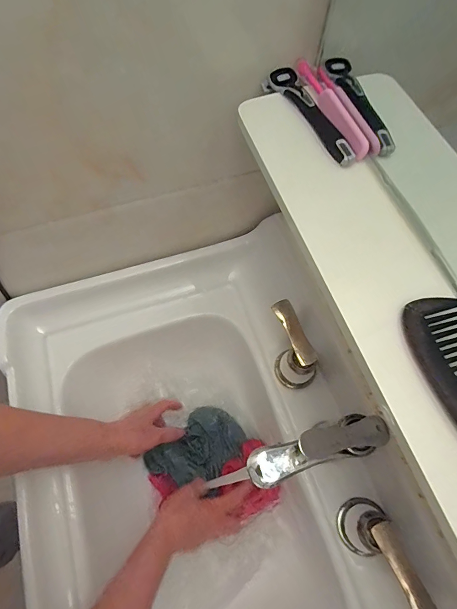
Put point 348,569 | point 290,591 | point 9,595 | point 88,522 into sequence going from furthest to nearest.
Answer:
point 9,595, point 88,522, point 290,591, point 348,569

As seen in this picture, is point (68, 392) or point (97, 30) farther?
point (68, 392)

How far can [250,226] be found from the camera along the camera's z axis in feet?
1.90

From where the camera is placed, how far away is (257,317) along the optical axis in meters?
0.57

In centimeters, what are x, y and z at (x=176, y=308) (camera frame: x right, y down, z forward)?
(-8.8, 0.7, 58.8)

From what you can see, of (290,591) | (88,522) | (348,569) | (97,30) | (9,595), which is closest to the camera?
(97,30)

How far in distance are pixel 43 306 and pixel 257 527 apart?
0.47 meters

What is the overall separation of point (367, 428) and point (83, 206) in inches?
16.29

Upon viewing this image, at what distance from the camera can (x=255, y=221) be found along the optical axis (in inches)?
22.49

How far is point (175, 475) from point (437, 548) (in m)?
0.36

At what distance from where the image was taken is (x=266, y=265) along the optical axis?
0.56 meters

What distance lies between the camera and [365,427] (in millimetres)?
344

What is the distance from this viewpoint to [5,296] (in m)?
0.53

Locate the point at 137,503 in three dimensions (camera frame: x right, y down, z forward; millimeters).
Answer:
(-152, 333, 586)

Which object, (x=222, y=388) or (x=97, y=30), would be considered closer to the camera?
(x=97, y=30)

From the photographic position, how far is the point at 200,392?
0.62 metres

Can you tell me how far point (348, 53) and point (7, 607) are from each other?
1069mm

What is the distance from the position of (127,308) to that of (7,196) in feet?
0.79

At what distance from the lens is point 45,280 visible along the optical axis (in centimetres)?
53.4

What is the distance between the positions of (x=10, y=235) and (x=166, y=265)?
0.22 metres

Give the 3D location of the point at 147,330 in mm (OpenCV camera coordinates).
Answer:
(-134, 43, 579)

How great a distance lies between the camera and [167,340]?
596mm

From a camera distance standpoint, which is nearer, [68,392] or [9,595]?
[68,392]
